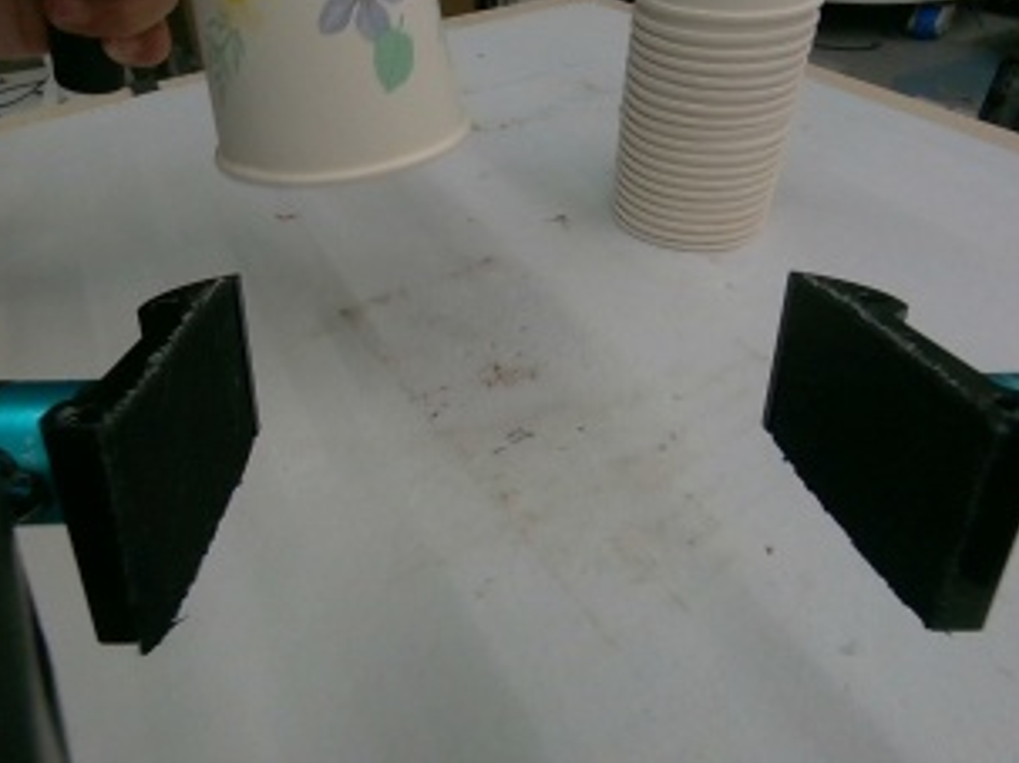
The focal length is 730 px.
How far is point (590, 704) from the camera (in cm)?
17.7
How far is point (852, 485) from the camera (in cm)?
9.2
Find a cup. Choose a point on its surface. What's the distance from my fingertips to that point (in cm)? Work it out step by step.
Where the fingertips would meet: at (511, 401), depth ≈ 11.2 cm
Cup: at (337, 105), depth ≈ 17.2 cm
Ahead = object depth - fingertip depth = 17.2 - 11.2 = 6.0 cm
Right of the fingertips ≈ -3.6 cm
Down from the fingertips ≈ -6.6 cm
Straight-line distance = sqrt(ahead^2 + right^2 + down^2) = sqrt(6.0^2 + (-3.6)^2 + (-6.6)^2) = 9.6 cm
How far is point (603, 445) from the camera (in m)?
0.241
